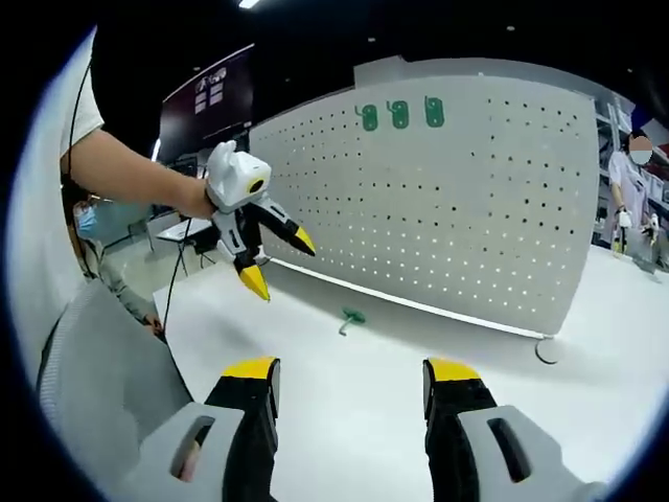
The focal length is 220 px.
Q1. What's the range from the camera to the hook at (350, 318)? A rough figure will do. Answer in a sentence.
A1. Relative to the camera, the hook at (350, 318) sits at a depth of 35 cm.

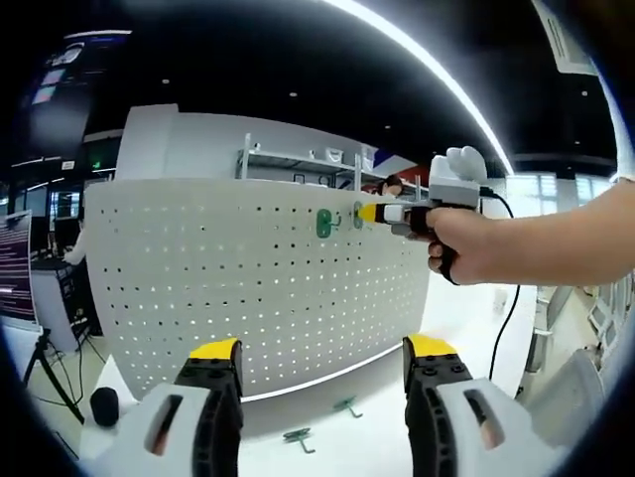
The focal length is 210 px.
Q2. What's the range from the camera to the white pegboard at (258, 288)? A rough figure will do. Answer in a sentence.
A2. Relative to the camera, the white pegboard at (258, 288) sits at a depth of 29 cm.

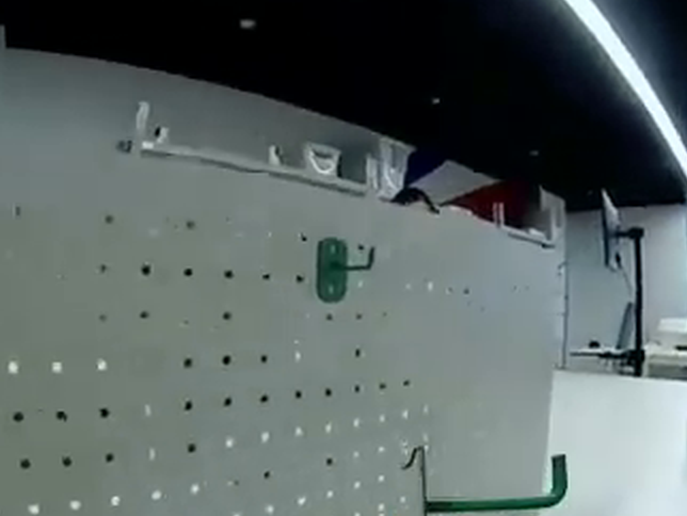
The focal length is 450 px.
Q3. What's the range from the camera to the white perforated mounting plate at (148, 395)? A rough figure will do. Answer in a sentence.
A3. Relative to the camera, the white perforated mounting plate at (148, 395) sits at a depth of 23 cm.

